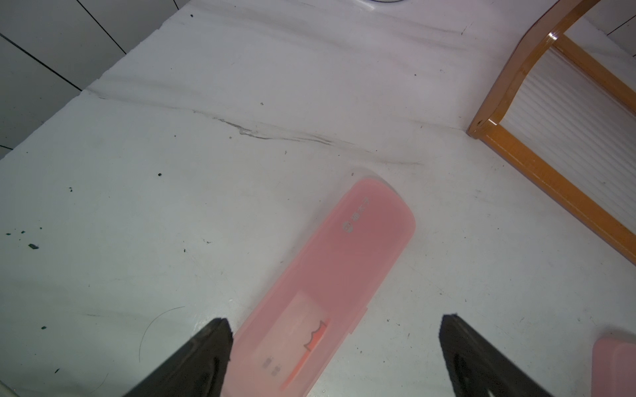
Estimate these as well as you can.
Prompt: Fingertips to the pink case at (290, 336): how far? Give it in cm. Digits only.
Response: 12.1

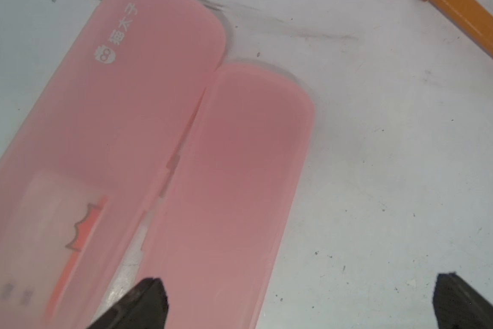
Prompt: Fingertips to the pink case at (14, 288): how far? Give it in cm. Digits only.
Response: 15.4

